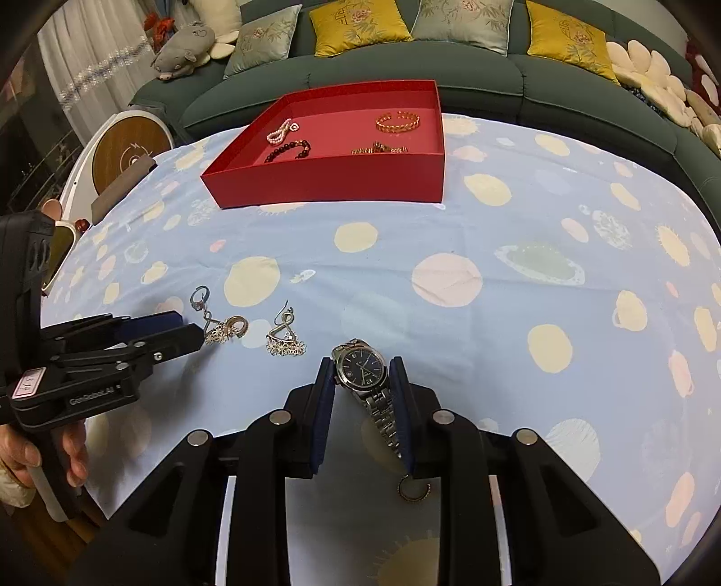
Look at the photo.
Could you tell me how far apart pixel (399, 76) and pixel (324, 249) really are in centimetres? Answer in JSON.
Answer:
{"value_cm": 78.4}
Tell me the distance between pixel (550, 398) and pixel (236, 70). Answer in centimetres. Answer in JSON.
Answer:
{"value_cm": 165.1}
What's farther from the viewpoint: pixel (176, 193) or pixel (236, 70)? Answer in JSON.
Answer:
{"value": "pixel (236, 70)"}
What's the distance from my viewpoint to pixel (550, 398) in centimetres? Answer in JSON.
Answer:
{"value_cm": 12.7}
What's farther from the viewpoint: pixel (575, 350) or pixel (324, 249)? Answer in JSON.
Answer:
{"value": "pixel (324, 249)"}
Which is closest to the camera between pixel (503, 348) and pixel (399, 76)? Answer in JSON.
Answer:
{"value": "pixel (503, 348)"}
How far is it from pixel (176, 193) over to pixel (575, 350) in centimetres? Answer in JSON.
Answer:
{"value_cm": 50.6}
